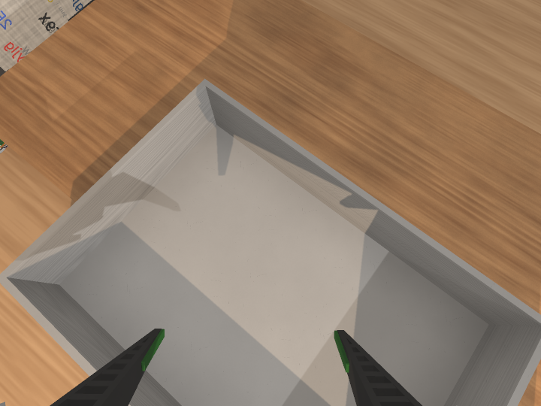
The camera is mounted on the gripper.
The bin seen at (264, 277) is how far from the camera?
A: 40.5 cm B: 25.4 cm C: 64.7 cm
Answer:
B
Determine the distance from pixel (321, 360) to the bin seen at (264, 277).
A: 4.0 cm B: 7.1 cm C: 2.2 cm
Answer:
B
Checking: how far is pixel (478, 277) from pixel (334, 125)?
A: 16.7 cm B: 10.5 cm C: 6.7 cm D: 4.2 cm
Answer:
A
How distant is pixel (404, 41) from pixel (220, 54)?
A: 31.7 cm B: 18.6 cm
Answer:
B
please estimate depth for pixel (305, 209)
A: 16.4 cm B: 27.2 cm
Answer:
B
Which has the larger depth value, pixel (321, 360) or pixel (404, 41)?
A: pixel (404, 41) B: pixel (321, 360)
Answer:
A
depth of pixel (478, 277)
A: 20.2 cm B: 4.9 cm C: 10.0 cm
Answer:
A
Would pixel (334, 125) be farther from the viewpoint than pixel (264, 329)?
A: Yes B: No
Answer:
A
